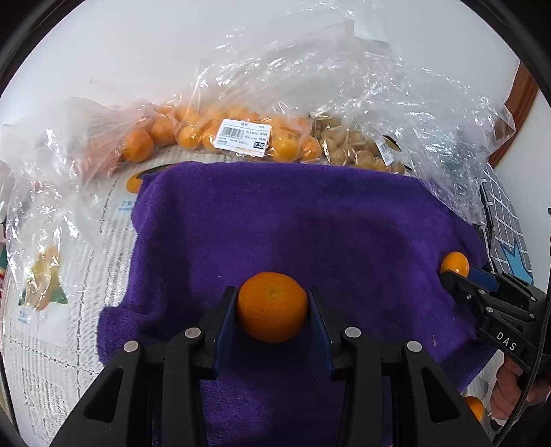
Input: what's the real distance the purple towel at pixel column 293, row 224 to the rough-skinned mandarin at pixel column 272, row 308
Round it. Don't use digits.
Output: nine centimetres
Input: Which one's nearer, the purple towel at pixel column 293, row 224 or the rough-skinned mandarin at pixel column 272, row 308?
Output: the rough-skinned mandarin
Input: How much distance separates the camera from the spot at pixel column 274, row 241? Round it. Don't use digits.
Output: sixteen centimetres
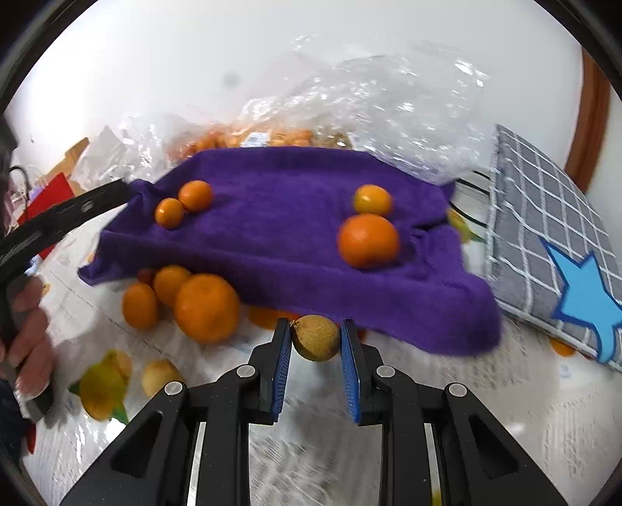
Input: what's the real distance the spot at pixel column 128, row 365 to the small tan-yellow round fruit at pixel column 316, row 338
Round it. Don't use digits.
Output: fourteen centimetres
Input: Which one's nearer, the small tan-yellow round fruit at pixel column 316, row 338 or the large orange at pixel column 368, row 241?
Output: the small tan-yellow round fruit
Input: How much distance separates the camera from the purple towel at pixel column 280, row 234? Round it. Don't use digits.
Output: twenty-one centimetres
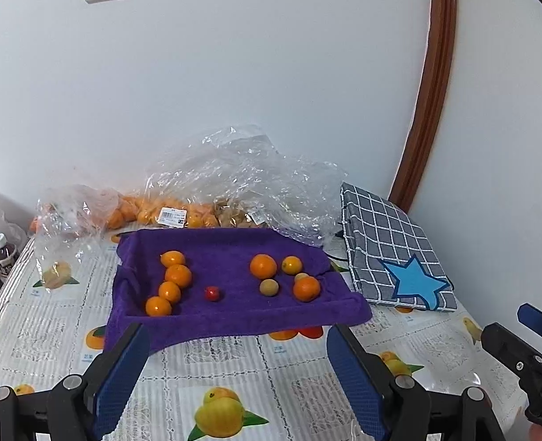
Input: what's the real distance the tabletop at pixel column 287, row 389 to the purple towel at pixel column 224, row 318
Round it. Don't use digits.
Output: twelve centimetres
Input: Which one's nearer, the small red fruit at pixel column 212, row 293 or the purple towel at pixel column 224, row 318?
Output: the purple towel
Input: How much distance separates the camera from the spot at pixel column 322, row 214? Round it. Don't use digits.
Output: fifty-five centimetres
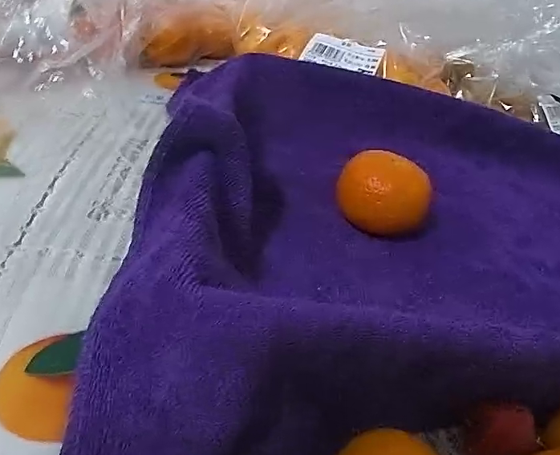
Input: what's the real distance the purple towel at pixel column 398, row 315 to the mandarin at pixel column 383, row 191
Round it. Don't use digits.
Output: eight centimetres
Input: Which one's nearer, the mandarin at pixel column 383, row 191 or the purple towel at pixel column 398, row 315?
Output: the purple towel
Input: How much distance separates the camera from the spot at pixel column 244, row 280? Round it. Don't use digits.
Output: sixteen centimetres
